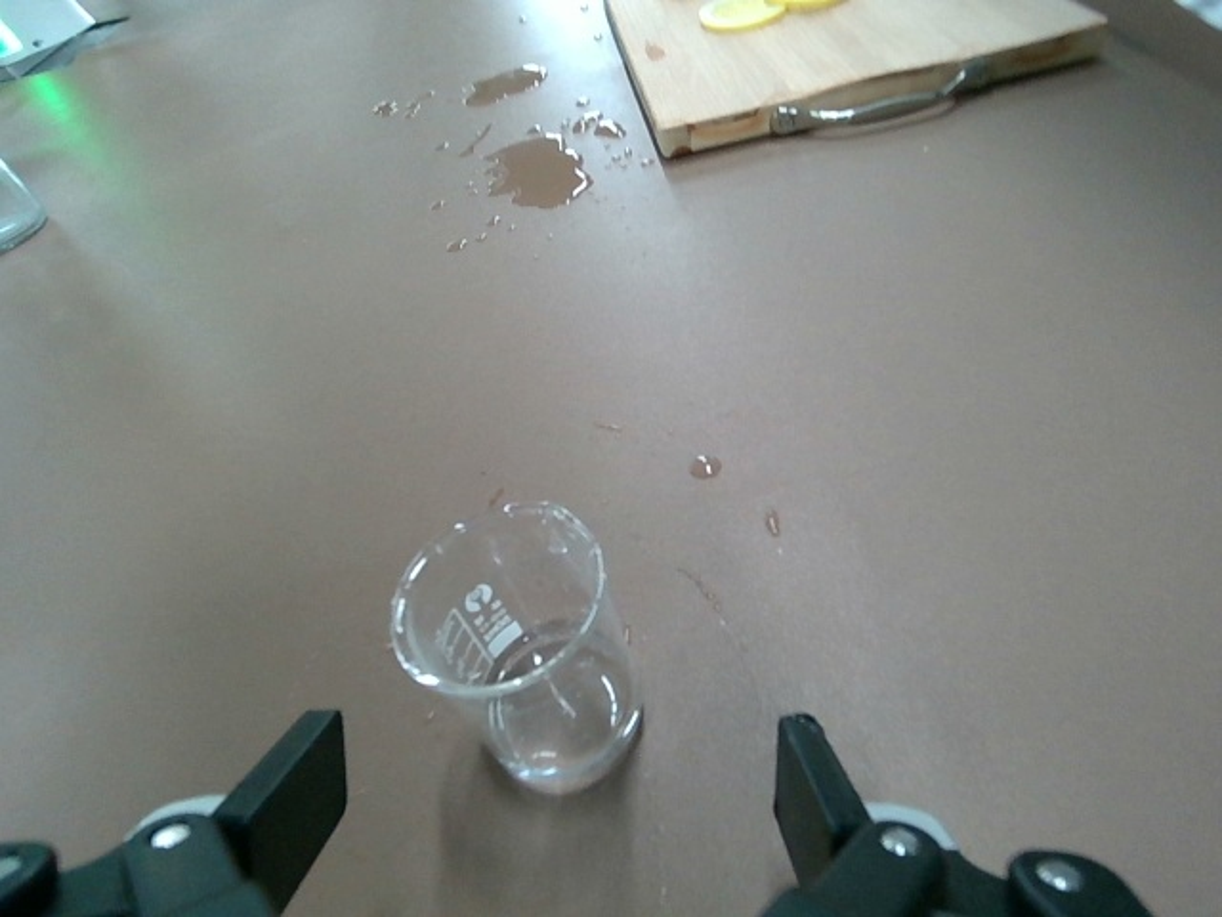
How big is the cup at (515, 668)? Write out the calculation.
Actual span ≈ 7.7 cm
Endpoints: (475, 518), (549, 793)
Span in the image = √((549 - 475)² + (793 - 518)²) = 285 px
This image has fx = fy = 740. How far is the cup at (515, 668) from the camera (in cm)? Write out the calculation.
Distance = focal length × actual span / span in the image = 740 × 7.7 / 285 = 20.0 cm
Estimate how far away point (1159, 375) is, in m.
0.239
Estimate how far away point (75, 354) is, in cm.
39.5
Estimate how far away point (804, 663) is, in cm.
19.7
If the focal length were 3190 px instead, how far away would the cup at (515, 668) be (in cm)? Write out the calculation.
Distance = focal length × actual span / span in the image = 3190 × 7.7 / 285 = 86.2 cm
